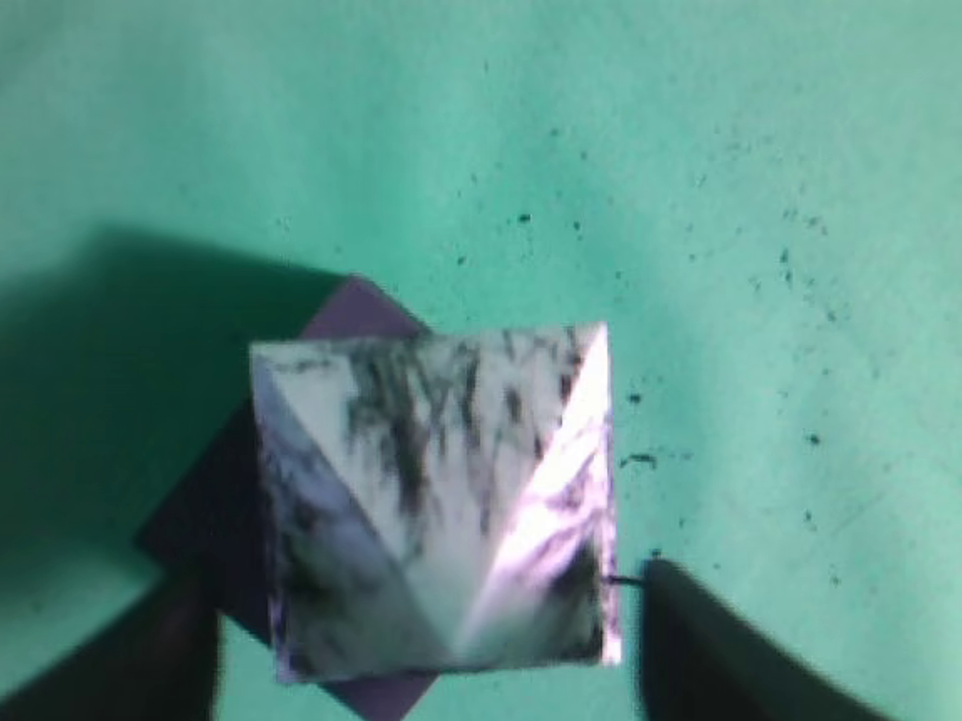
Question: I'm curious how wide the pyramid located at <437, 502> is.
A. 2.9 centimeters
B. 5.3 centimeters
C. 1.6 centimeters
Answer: B.

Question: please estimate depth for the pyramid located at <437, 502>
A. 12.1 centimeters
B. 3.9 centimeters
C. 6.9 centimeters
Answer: A.

